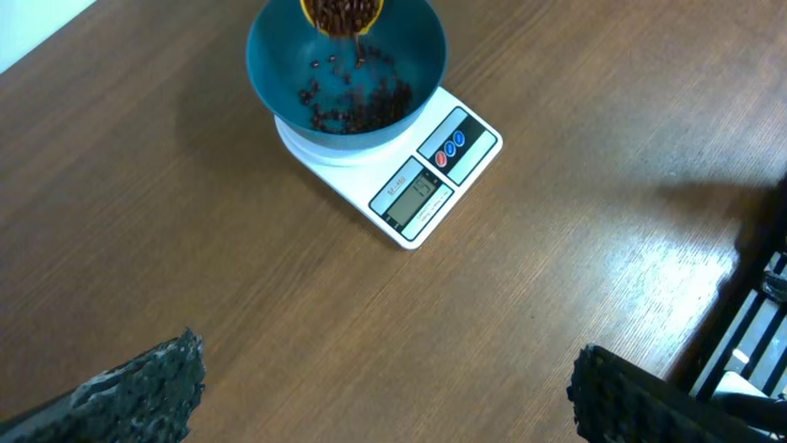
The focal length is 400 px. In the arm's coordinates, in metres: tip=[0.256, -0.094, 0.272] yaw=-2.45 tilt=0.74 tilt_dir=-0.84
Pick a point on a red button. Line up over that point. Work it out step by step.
Red button: pixel (440, 159)
Spot straight below the gripper: (401, 347)
Gap right in the picture: about 0.038 m
Gap up in the picture: about 0.179 m
Picture right, in the arm's axes = (cos(yaw), sin(yaw)) = (cos(-2.45), sin(-2.45)) = (-0.770, -0.638)
Picture up, in the arm's axes = (-sin(yaw), cos(yaw)) = (0.638, -0.770)
Move = gap right * picture right + gap up * picture up = 0.038 * (-0.770, -0.638) + 0.179 * (0.638, -0.770) = (0.085, -0.162) m
Goal = tip + move = (0.256, -0.094) + (0.085, -0.162) = (0.341, -0.256) m
Distance to move = sqrt(0.085^2 + (-0.162)^2) = 0.183 m
Lined up already (within 0.02 m)? 0.183 >= 0.02, so no
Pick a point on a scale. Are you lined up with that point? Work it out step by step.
Scale: pixel (406, 179)
Spot straight below the gripper: (401, 347)
Gap right in the picture: about 0.004 m
Gap up in the picture: about 0.157 m
Picture right, in the arm's axes = (cos(yaw), sin(yaw)) = (cos(-2.45), sin(-2.45)) = (-0.770, -0.638)
Picture up, in the arm's axes = (-sin(yaw), cos(yaw)) = (0.638, -0.770)
Move = gap right * picture right + gap up * picture up = 0.004 * (-0.770, -0.638) + 0.157 * (0.638, -0.770) = (0.097, -0.123) m
Goal = tip + move = (0.256, -0.094) + (0.097, -0.123) = (0.353, -0.217) m
Distance to move = sqrt(0.097^2 + (-0.123)^2) = 0.157 m
Lined up (within 0.02 m)? 0.157 >= 0.02, so no
